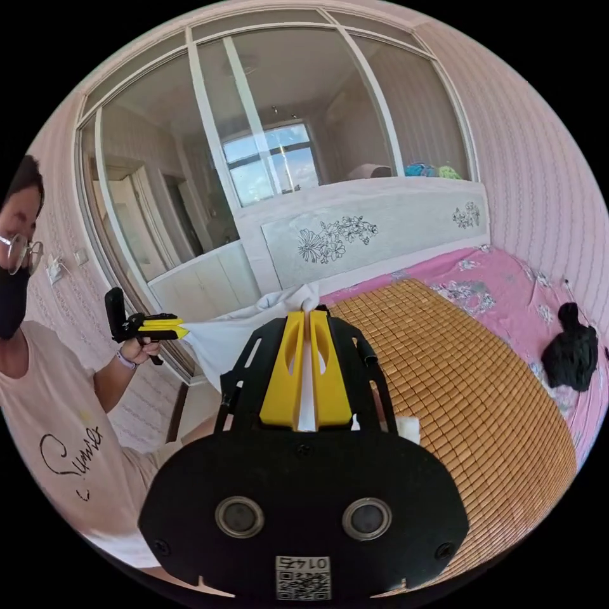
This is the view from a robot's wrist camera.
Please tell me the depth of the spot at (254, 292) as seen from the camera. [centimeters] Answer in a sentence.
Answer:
The spot at (254, 292) sits about 111.9cm away.
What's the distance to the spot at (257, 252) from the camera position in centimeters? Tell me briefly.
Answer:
Approximately 87.8cm.
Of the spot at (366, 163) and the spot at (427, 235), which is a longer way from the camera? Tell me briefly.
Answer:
The spot at (427, 235), by depth.
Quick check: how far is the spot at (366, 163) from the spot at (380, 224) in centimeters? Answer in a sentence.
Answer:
It comes to 40.7cm.
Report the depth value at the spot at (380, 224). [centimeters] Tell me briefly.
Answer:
Approximately 88.7cm.
